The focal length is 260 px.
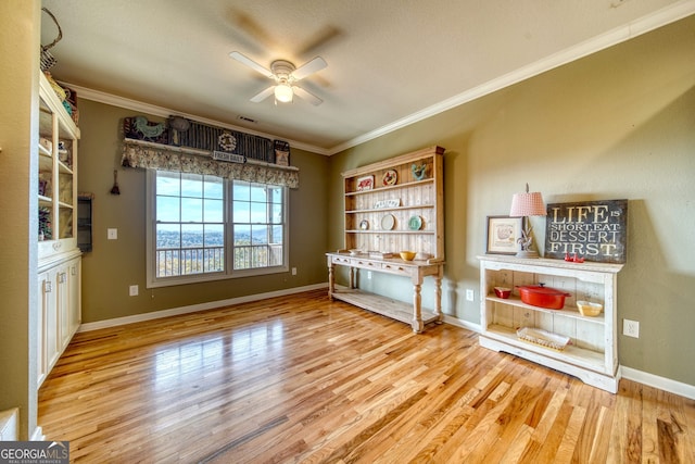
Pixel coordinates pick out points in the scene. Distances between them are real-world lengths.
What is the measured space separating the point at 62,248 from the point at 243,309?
1.97m

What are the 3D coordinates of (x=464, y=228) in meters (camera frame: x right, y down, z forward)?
(1.35, -0.04, 3.00)

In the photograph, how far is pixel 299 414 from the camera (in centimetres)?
161

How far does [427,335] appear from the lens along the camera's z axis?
110 inches

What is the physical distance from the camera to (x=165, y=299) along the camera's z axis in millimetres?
3398

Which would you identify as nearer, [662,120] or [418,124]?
[662,120]

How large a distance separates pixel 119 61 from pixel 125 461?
9.94ft

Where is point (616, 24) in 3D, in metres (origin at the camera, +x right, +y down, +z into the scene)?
(2.00, -1.54, 1.93)

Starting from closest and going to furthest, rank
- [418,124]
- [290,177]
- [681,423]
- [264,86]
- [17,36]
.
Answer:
[17,36], [681,423], [264,86], [418,124], [290,177]

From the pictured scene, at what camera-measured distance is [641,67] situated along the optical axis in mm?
1932

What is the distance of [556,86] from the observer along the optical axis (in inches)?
91.4

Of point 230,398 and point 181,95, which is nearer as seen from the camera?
point 230,398

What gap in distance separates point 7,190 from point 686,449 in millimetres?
3529

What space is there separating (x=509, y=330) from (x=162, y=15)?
3.87 metres

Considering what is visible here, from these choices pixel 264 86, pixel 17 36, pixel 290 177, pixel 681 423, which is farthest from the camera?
pixel 290 177

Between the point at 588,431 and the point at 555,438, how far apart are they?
8.9 inches

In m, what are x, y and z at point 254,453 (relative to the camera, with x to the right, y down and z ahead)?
(-0.47, 1.13, 1.33)

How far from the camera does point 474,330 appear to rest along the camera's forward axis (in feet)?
9.41

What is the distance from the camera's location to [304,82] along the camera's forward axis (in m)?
2.70

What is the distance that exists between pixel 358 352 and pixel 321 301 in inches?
67.9

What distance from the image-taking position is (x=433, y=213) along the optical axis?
10.6 ft

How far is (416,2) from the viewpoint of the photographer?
1.72m

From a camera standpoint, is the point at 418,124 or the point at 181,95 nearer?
the point at 181,95
